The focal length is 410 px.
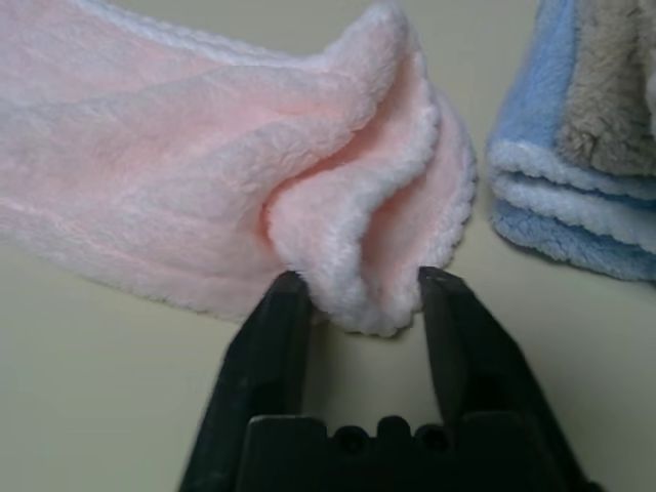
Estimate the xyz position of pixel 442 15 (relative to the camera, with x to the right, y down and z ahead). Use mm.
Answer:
(59, -116, 201)

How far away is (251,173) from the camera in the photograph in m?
0.110

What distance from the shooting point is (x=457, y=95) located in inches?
6.79

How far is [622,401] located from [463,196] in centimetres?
7.2

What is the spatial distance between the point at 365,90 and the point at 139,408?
10.9cm

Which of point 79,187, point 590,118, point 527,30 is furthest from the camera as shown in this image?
point 527,30

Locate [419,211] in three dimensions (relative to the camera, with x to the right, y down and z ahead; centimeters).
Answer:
(2.9, -1.1, 12.4)

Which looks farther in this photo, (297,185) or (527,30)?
(527,30)

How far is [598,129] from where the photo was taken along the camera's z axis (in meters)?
0.092

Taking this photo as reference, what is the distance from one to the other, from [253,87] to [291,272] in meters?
0.059

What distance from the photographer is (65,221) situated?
0.396 ft

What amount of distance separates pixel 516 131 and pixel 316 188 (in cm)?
5.8

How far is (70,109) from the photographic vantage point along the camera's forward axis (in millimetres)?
135

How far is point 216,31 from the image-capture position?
0.636ft

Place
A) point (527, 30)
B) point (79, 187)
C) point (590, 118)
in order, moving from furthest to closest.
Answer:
1. point (527, 30)
2. point (79, 187)
3. point (590, 118)

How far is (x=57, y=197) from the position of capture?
4.96 inches

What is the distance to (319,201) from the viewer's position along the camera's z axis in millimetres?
109

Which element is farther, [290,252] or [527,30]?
[527,30]

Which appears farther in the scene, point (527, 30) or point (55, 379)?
point (527, 30)

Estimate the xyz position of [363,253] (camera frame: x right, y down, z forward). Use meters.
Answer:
(0.011, 0.002, 0.114)

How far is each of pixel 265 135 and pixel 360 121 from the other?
2.8 cm

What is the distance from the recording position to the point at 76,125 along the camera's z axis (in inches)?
5.06

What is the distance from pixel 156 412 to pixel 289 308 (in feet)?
0.170
